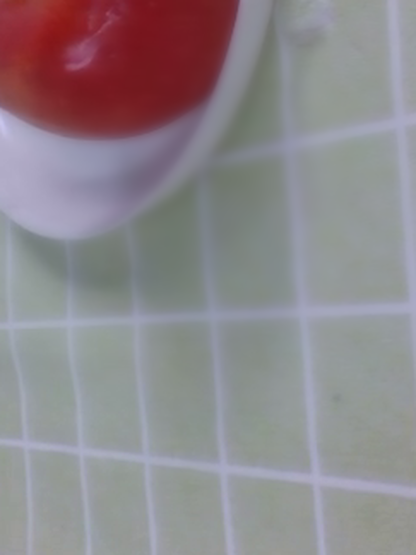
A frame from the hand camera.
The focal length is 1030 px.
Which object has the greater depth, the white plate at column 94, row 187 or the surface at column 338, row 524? white plate at column 94, row 187
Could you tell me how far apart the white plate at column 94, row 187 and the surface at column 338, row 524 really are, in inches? 5.7
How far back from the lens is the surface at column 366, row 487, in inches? 11.2
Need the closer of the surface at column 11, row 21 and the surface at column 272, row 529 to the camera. surface at column 11, row 21
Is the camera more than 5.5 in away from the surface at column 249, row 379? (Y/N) Y
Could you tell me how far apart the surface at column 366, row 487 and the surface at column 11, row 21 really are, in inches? 6.2
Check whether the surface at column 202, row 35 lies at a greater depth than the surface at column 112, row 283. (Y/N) N
